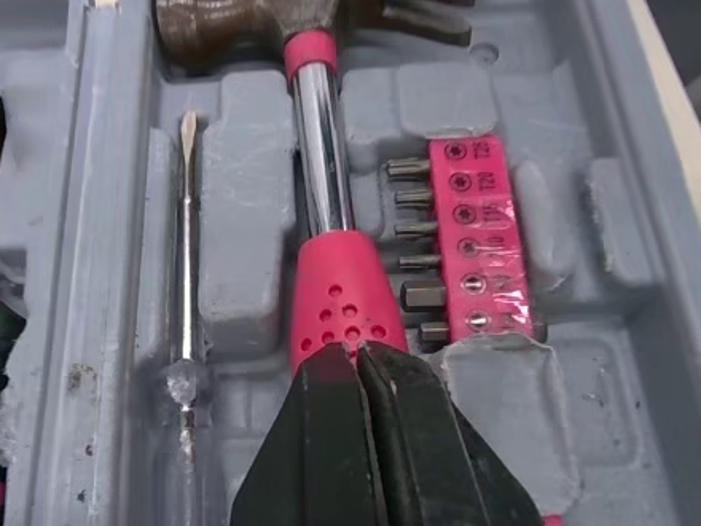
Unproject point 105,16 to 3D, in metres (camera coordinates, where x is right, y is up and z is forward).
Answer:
(-0.060, 0.061, 0.152)

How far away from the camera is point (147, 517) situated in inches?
4.23

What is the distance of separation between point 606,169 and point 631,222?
0.013 meters

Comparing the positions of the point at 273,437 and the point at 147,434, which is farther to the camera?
the point at 147,434

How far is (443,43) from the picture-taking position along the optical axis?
15.6cm

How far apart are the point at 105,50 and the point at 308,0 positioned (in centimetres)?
5.0

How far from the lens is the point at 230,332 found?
0.123m

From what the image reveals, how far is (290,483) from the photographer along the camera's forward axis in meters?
0.064

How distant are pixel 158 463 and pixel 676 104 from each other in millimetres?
155

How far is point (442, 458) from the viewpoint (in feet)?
0.216

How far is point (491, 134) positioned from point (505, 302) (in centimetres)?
4.0

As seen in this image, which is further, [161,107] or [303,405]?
[161,107]

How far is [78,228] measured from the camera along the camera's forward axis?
0.128 meters

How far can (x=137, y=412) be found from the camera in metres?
0.113

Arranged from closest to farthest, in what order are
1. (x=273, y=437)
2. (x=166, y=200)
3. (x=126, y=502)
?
(x=273, y=437)
(x=126, y=502)
(x=166, y=200)

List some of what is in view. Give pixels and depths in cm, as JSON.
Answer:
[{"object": "hammer", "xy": [316, 109], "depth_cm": 14.4}, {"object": "tool case", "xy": [633, 219], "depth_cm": 13.7}]

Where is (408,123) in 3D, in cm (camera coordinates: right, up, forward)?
(1.3, 3.0, 14.1)

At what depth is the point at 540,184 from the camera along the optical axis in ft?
0.459
